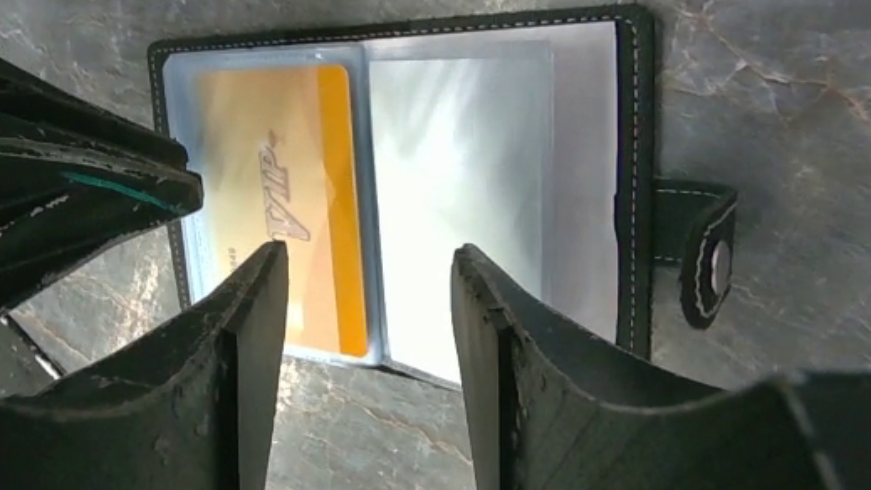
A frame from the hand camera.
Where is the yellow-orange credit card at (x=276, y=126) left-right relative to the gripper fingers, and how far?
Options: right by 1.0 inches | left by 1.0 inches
left by 1.0 inches
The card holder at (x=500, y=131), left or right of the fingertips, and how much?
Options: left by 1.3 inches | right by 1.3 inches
right by 1.3 inches
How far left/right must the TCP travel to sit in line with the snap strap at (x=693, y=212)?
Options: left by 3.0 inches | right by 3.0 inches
right by 3.0 inches
